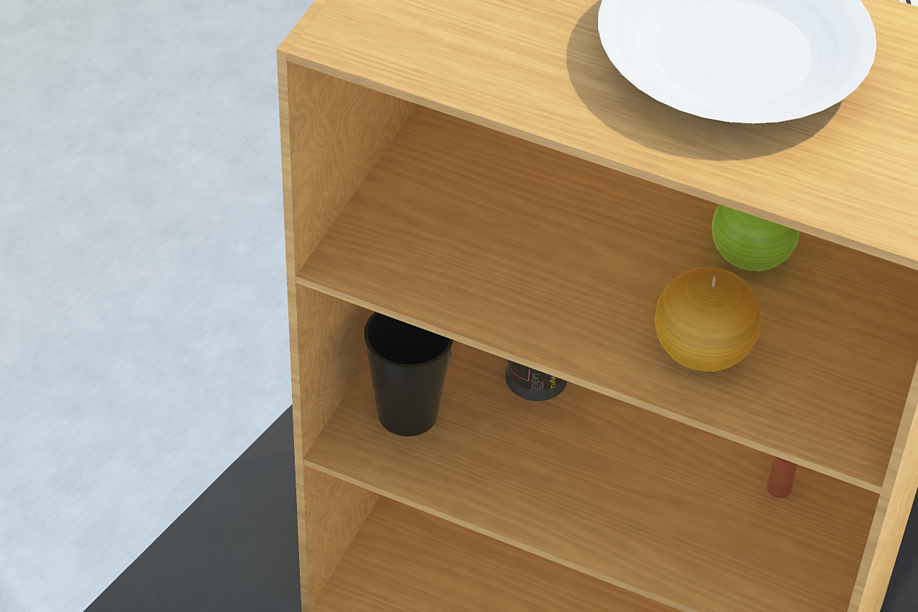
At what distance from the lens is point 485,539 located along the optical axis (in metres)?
2.108

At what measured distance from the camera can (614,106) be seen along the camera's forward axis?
1506mm

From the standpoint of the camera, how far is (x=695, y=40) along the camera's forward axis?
1549mm

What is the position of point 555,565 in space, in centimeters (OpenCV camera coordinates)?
(9.3, 25.0, 208.9)

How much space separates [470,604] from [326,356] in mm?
344

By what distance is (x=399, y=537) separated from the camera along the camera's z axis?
2.107 m

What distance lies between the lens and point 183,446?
3.228 meters

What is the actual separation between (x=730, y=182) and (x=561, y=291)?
274mm

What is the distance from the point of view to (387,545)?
2.100 m

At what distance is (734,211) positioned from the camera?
168.5 cm

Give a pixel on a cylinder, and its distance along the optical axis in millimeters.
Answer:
(781, 477), 1841 millimeters

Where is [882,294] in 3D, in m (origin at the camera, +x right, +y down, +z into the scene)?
(0.334, -0.009, 1.709)

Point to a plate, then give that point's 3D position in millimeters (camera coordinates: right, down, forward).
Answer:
[741, 54], at (200, -179, 1541)

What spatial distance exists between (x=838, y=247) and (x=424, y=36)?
16.06 inches

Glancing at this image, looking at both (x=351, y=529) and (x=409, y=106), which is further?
(x=351, y=529)

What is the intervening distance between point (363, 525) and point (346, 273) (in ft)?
1.549

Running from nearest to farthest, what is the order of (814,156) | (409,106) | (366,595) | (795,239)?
(814,156) < (795,239) < (409,106) < (366,595)

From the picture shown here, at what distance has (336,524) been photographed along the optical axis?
6.678ft
